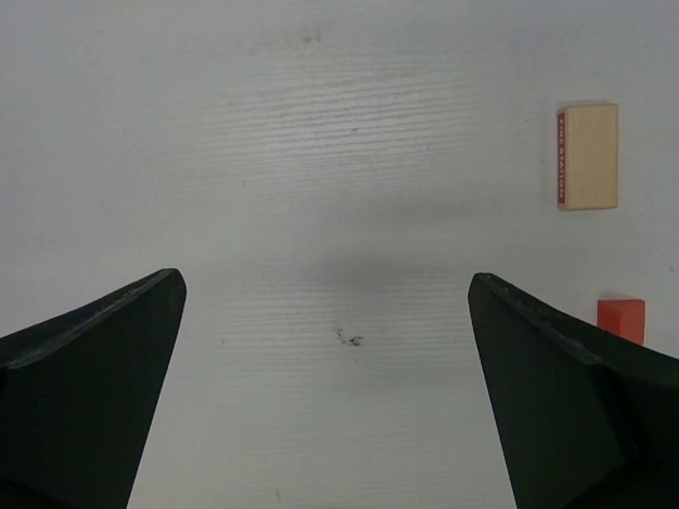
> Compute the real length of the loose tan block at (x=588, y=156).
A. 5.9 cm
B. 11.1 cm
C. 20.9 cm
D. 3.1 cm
A. 5.9 cm
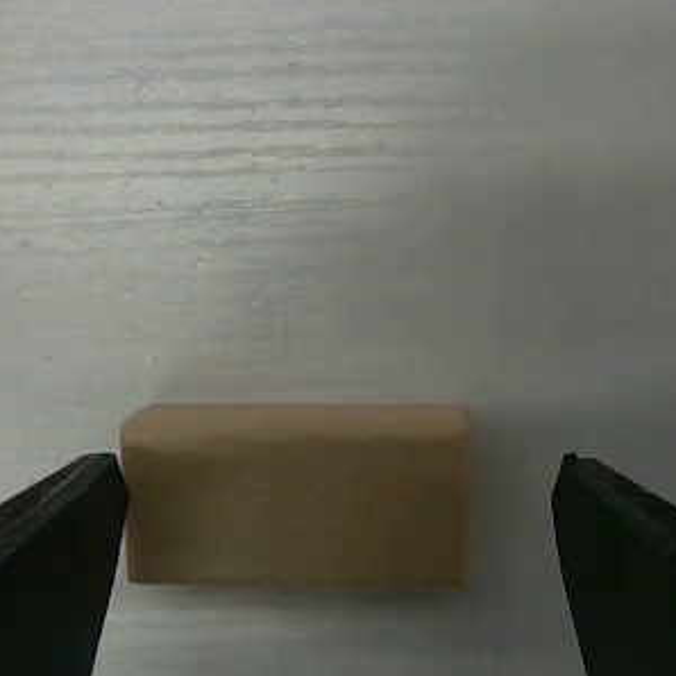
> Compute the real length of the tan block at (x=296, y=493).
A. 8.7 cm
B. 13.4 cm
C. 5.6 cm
C. 5.6 cm
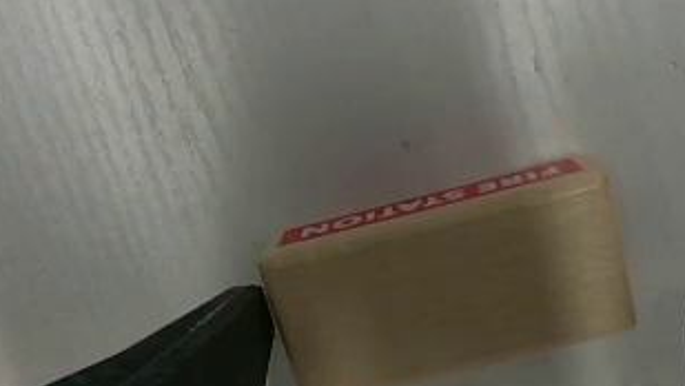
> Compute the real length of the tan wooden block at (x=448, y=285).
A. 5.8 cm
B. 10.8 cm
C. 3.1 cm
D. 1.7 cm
A. 5.8 cm
